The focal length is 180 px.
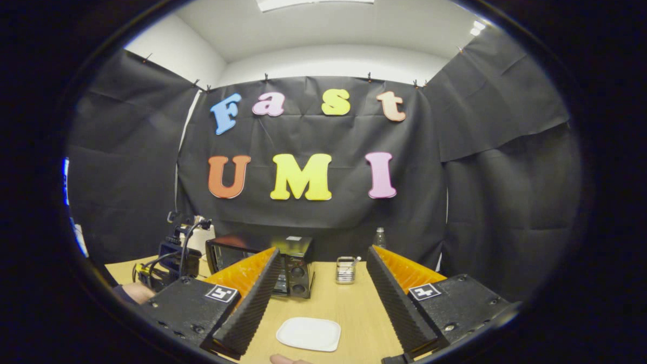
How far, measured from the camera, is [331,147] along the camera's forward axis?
1.050 m

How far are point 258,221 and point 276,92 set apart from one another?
1049mm

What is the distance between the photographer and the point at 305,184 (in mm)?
1001

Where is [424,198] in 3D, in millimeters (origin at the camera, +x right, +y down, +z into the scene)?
(613, 111, 910)

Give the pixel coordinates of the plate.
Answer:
[308, 333]

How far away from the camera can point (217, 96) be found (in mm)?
1081

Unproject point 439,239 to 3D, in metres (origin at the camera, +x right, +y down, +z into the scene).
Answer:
(0.727, 0.410, 0.841)

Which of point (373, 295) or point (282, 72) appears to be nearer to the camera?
point (373, 295)

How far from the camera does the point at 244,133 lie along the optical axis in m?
1.051

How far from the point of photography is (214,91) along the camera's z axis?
1096 mm

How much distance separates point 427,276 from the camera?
0.083 m

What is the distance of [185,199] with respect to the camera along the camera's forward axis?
0.956 m

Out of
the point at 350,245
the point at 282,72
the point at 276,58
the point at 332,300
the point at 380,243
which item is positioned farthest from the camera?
the point at 276,58

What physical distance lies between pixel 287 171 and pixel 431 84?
4.438ft

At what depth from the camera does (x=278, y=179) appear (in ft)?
3.309

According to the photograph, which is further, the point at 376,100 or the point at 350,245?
the point at 376,100

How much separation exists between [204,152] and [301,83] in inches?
36.93

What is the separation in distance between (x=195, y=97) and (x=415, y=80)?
1.969m
